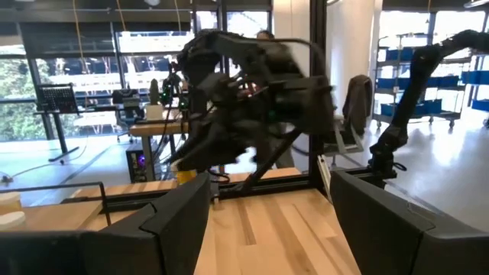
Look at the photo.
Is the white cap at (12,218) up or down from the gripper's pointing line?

down

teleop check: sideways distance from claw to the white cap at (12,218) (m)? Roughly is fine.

0.27 metres to the left

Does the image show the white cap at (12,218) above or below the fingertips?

below

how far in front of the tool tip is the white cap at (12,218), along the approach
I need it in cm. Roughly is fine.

13 centimetres

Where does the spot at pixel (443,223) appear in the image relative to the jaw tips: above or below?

below

